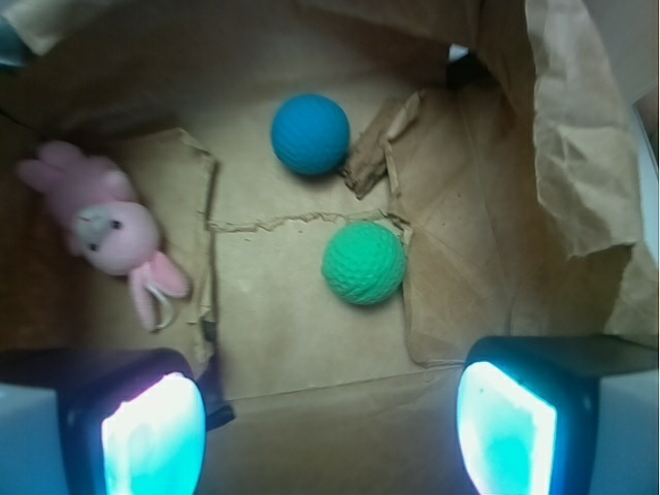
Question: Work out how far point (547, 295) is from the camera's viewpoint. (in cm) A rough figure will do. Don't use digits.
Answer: sixteen centimetres

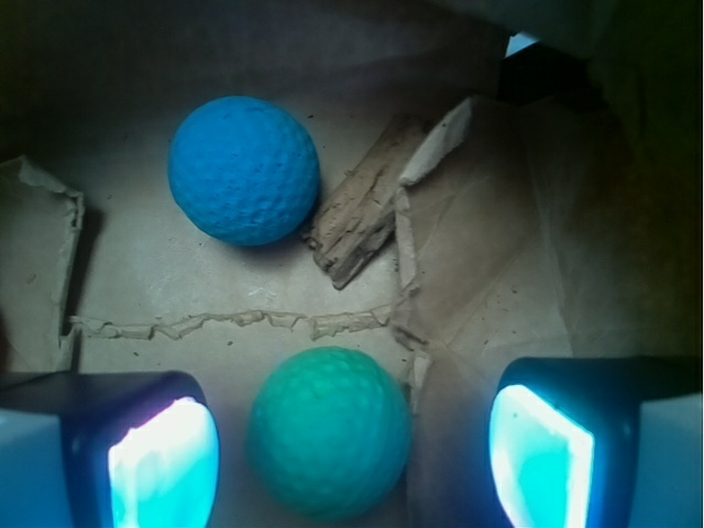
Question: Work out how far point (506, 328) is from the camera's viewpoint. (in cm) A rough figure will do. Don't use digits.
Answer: eleven centimetres

